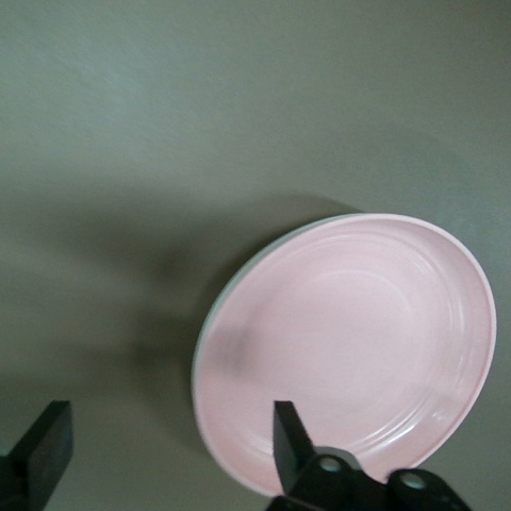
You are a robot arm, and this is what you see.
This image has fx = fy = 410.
L/R of the pink plate near [359, 319] w.r.t. gripper ... Right
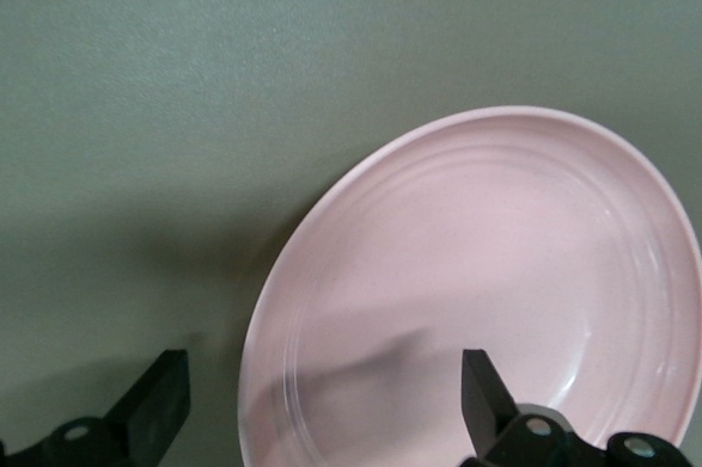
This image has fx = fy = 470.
L/R of the pink plate near [514, 233] w.r.t. gripper ... Right
